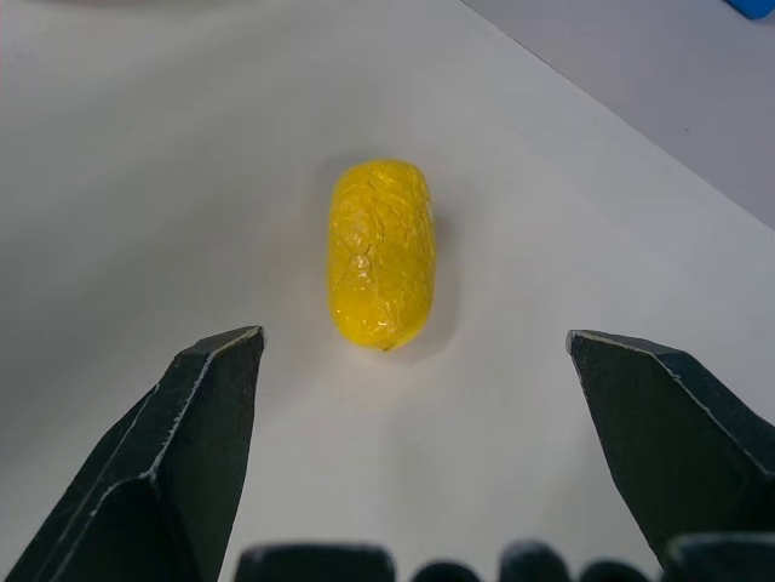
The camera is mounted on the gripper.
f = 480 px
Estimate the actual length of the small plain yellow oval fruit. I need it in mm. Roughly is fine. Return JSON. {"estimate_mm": 78}
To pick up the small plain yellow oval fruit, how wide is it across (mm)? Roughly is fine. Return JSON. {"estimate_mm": 42}
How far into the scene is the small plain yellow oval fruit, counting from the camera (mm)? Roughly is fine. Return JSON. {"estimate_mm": 183}
